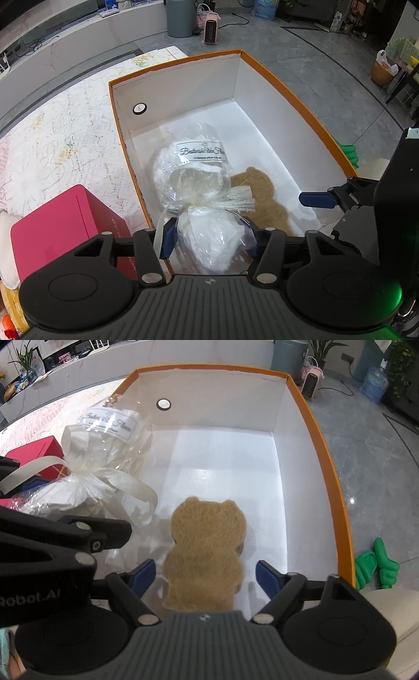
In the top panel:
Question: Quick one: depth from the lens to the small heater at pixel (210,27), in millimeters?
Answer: 1064 mm

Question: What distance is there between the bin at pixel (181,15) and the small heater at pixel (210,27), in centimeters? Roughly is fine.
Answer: 27 cm

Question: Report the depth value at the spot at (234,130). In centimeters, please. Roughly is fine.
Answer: 33 cm

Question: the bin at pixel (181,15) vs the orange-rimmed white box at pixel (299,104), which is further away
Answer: the bin

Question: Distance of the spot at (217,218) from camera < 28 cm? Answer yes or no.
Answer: yes

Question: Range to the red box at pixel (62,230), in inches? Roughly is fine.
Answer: 5 in

